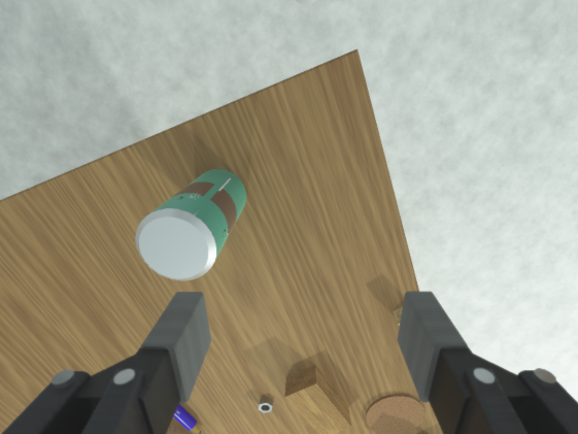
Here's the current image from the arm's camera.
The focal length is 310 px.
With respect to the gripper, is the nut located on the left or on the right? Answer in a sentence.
Relative to my fingers, the nut is on my left.
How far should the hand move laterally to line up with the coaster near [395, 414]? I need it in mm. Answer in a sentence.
Compared with the fingertips, the coaster sits off to the side by 137 millimeters to the right.
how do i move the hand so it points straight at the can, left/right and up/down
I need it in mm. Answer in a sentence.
The gripper is lined up with the can once it moves 71 millimeters to the left and 3 millimeters up.
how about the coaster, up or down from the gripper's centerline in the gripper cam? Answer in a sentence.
To aim directly at the coaster, the end effector must shift, in its own camera frame, down.
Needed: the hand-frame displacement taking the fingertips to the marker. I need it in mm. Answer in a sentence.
To bring the fingertips to the marker, the gripper must move 171 millimeters to the left, 348 millimeters down and 205 millimeters forward.
